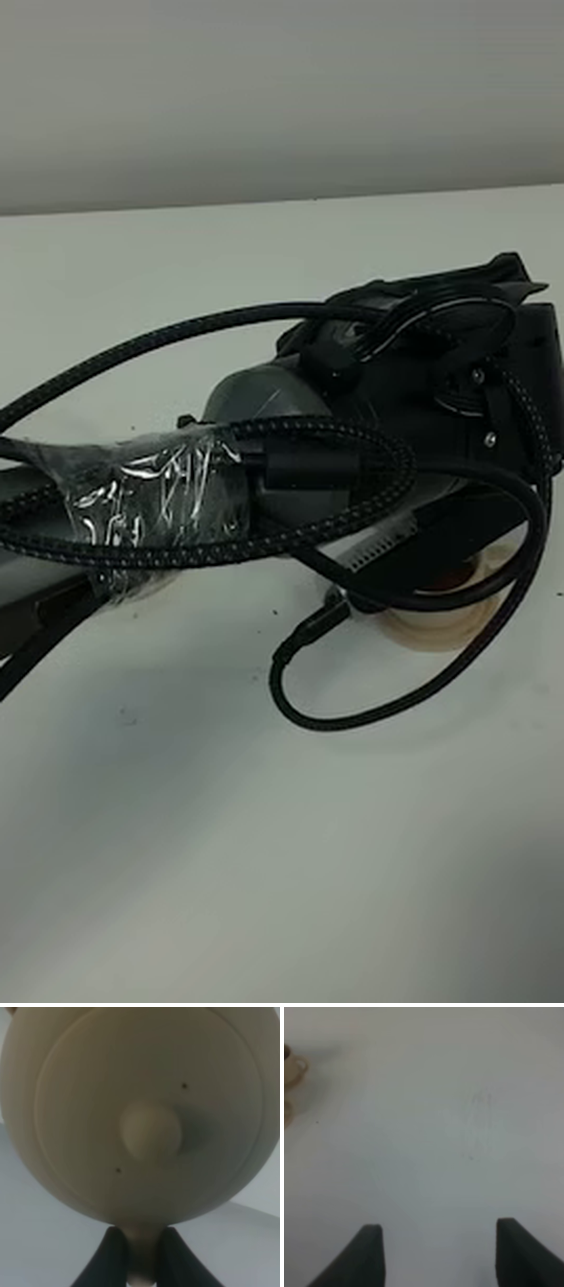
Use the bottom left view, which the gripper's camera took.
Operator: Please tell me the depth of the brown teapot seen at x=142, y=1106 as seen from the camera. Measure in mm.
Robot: 90 millimetres
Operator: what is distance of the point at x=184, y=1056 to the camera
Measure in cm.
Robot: 8.6 centimetres
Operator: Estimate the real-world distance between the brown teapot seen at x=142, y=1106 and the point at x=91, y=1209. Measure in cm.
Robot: 3.5 centimetres
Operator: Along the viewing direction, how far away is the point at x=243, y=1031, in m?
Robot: 0.087 metres
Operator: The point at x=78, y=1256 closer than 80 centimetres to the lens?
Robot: yep
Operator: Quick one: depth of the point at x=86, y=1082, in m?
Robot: 0.089 metres
